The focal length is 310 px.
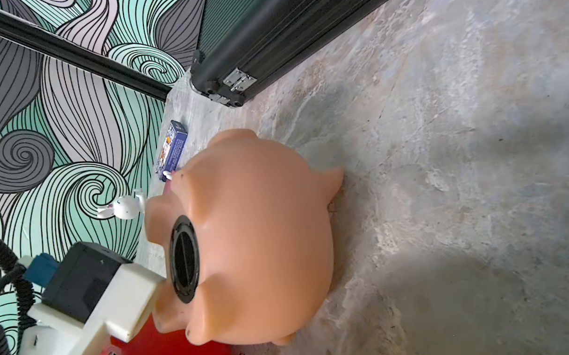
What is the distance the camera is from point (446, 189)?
0.526 ft

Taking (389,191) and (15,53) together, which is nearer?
(389,191)

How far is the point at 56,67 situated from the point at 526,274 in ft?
2.760

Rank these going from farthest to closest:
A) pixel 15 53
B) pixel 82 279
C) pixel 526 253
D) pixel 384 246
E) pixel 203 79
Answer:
1. pixel 15 53
2. pixel 203 79
3. pixel 384 246
4. pixel 82 279
5. pixel 526 253

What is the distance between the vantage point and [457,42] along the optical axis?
0.587 feet

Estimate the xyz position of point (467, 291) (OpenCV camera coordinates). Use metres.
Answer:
(0.081, 0.048, 0.140)

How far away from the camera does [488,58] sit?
0.163m

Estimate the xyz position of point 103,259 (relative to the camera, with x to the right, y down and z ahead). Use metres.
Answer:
(-0.091, 0.039, 0.152)

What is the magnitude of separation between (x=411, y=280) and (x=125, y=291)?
0.144 meters

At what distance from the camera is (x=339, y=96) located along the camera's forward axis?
244mm

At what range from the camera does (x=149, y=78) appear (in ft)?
2.543

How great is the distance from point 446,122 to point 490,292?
0.081m

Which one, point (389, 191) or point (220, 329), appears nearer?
point (220, 329)

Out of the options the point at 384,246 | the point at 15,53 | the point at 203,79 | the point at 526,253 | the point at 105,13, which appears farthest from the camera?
the point at 15,53

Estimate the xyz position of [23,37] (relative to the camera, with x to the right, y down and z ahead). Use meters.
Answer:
(-0.522, -0.259, 0.630)

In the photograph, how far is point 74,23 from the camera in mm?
619

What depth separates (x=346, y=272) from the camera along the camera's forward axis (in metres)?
0.193

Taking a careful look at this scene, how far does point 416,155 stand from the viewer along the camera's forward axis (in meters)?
0.179

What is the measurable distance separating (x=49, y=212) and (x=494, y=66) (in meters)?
0.763

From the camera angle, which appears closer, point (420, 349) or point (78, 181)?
point (420, 349)

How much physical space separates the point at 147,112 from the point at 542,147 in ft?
2.623

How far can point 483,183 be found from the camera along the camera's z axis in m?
0.148

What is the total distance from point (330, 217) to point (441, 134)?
0.083m
